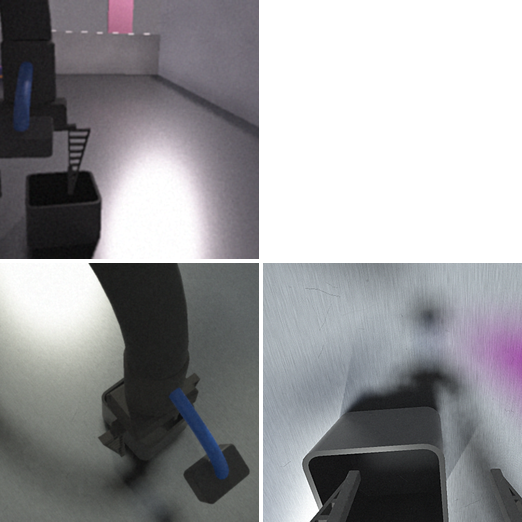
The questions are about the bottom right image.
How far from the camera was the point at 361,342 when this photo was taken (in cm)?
17.5

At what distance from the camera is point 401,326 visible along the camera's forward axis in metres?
0.16

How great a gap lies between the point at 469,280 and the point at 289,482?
276 mm

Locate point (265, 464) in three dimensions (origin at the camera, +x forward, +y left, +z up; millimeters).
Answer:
(243, 133, -79)

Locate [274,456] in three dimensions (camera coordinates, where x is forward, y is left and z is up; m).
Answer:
(0.237, 0.121, -0.068)

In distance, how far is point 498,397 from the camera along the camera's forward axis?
16.9cm

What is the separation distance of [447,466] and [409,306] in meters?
0.17

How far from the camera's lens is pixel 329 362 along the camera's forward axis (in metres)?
0.19

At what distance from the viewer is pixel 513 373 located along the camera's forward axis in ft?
0.52

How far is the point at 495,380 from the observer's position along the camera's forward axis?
0.537ft

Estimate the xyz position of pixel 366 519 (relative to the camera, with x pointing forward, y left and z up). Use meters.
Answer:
(0.208, 0.025, -0.129)

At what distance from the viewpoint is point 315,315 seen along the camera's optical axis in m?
0.17

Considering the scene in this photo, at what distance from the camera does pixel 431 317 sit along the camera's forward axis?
15.6 centimetres

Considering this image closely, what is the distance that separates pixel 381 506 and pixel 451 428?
11.5 centimetres

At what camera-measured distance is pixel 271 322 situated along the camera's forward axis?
0.18 meters
